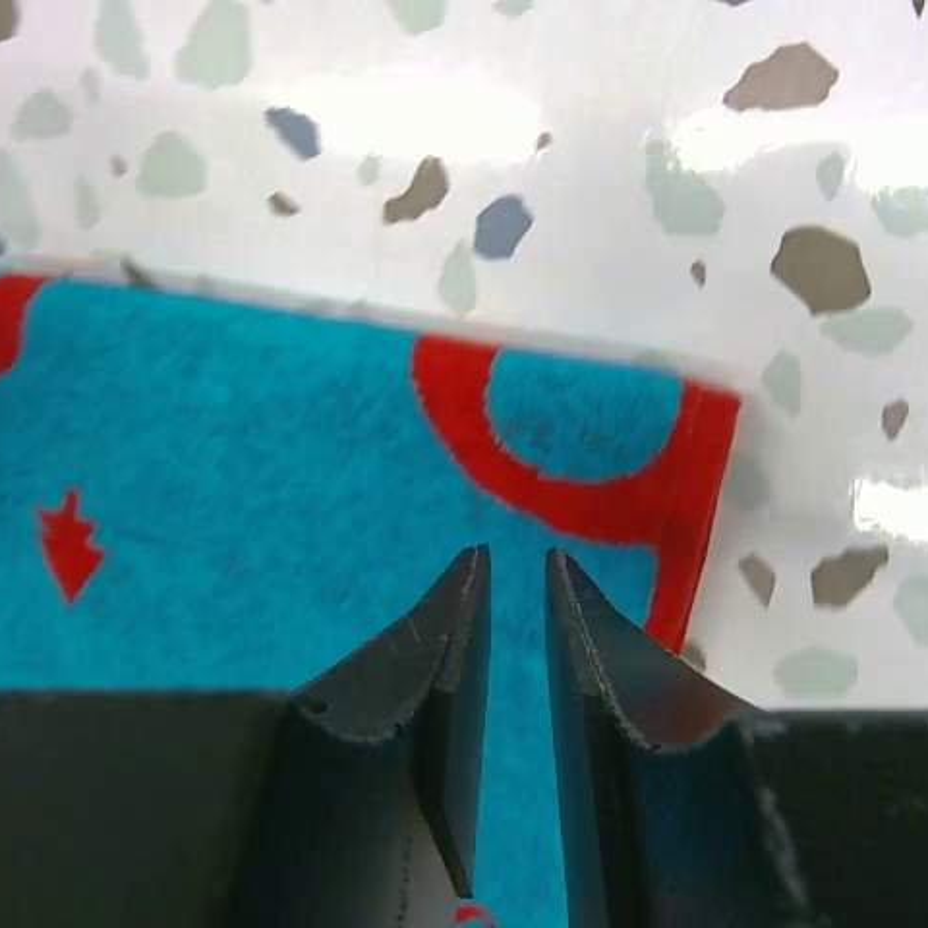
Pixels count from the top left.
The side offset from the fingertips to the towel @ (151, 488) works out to 10.7 centimeters left.
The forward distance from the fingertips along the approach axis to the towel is 5.7 centimeters.
